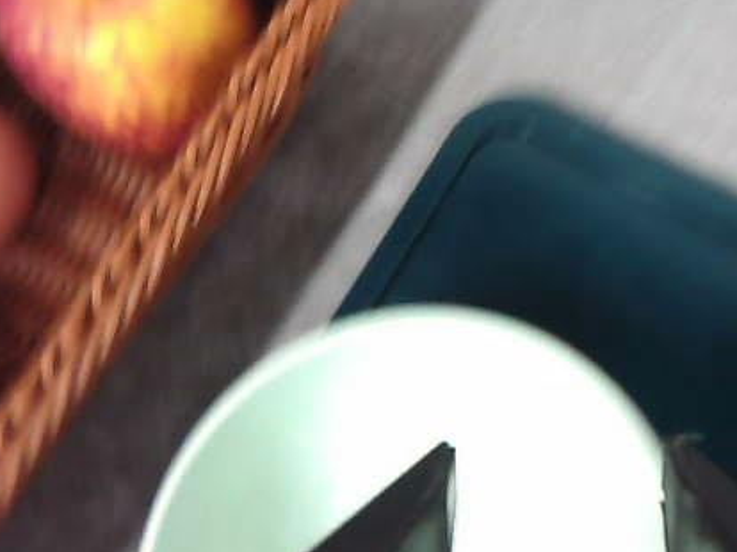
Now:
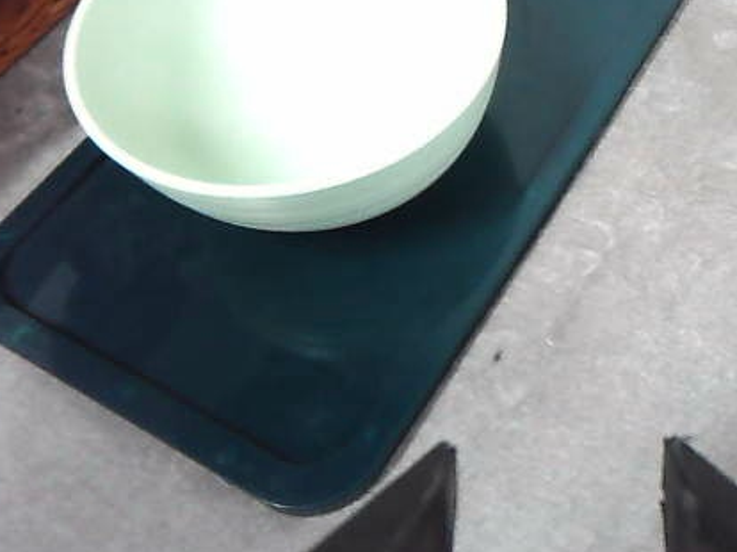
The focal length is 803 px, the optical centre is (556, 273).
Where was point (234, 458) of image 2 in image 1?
out of view
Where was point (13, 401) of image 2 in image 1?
out of view
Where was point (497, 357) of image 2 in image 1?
out of view
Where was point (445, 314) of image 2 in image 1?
out of view
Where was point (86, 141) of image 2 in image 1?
out of view
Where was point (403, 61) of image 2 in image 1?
[526, 503]
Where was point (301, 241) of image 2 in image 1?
out of view
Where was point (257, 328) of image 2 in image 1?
out of view
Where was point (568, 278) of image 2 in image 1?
out of view
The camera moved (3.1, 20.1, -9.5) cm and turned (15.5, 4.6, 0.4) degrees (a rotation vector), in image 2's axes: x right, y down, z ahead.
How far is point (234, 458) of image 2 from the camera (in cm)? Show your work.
Match in image 1: out of view, so can't triangulate
Depth: about 23.8 cm
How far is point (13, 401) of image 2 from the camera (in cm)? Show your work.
Match in image 1: out of view, so can't triangulate
Depth: about 25.2 cm
